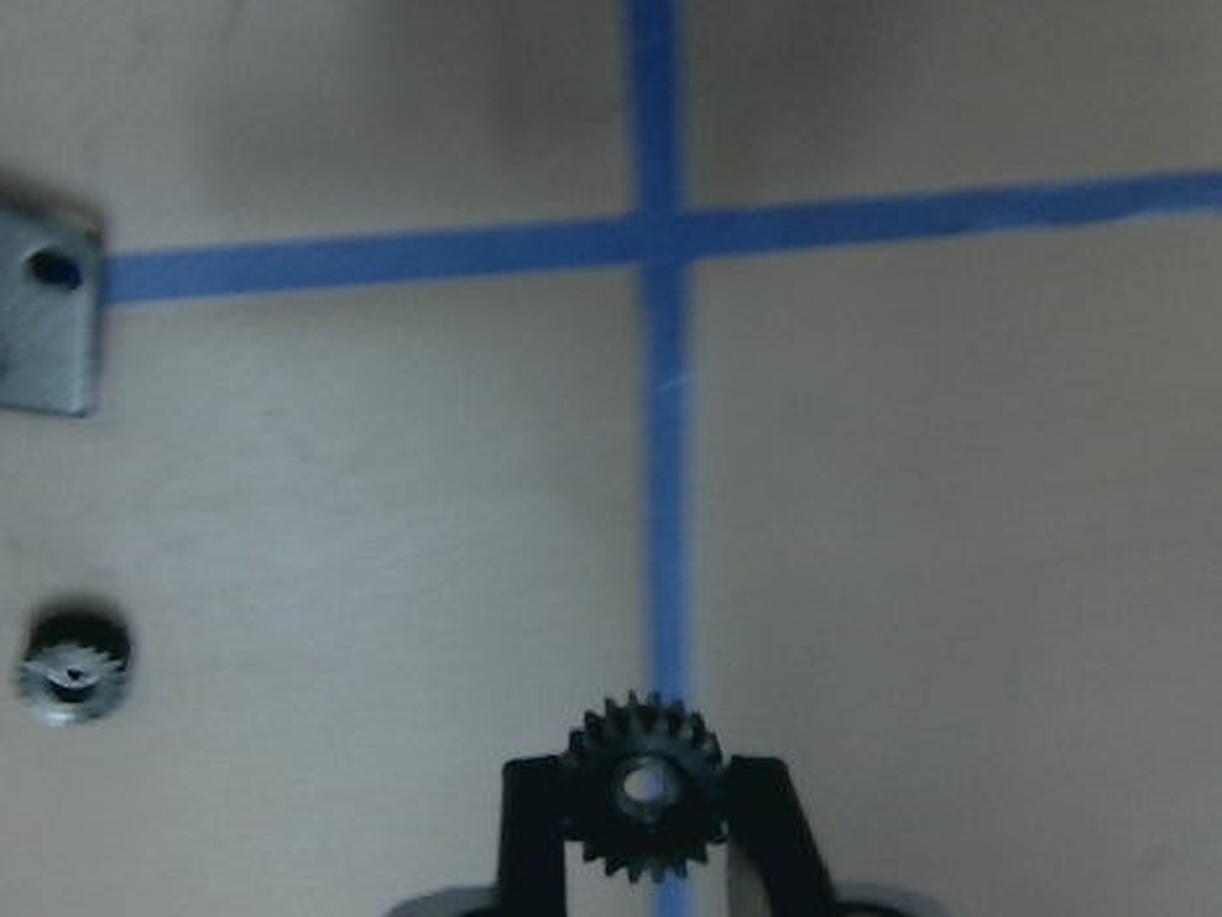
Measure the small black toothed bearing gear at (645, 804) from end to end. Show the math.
True size ≈ 2.2 cm
Edge pixels: (638, 698), (650, 875)
Size in the image = √((650 - 638)² + (875 - 698)²) = 177 px
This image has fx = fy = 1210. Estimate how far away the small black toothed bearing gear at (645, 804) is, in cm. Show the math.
Distance from the camera = focal length × true size / size in the image = 1210 × 2.2 / 177 = 15.0 cm
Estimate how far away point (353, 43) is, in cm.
19.4
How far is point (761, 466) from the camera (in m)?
0.233
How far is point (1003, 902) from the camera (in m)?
0.288
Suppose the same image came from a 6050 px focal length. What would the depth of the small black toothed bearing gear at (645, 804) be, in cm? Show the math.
Distance from the camera = focal length × true size / size in the image = 6050 × 2.2 / 177 = 75.2 cm
